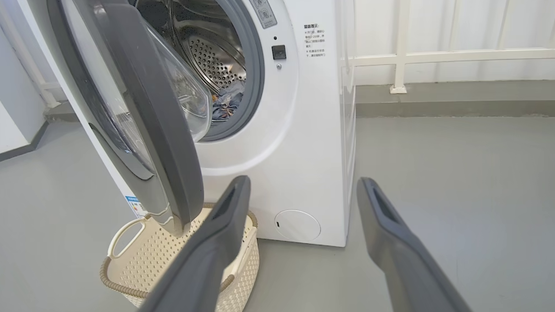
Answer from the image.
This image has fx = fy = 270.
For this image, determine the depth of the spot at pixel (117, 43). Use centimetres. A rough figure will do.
Estimated at 20 cm.
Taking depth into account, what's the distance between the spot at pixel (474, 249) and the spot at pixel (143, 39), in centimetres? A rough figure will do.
approx 71 cm
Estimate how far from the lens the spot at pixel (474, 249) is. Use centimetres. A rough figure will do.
Close to 57 cm.
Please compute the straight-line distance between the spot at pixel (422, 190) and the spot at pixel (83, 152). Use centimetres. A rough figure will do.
Looks like 144 cm.
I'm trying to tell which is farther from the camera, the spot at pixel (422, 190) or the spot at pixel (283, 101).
Looks like the spot at pixel (422, 190).
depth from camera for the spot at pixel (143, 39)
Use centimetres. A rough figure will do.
Somewhere near 21 cm.
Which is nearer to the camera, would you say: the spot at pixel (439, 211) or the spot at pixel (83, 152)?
The spot at pixel (439, 211) is nearer.
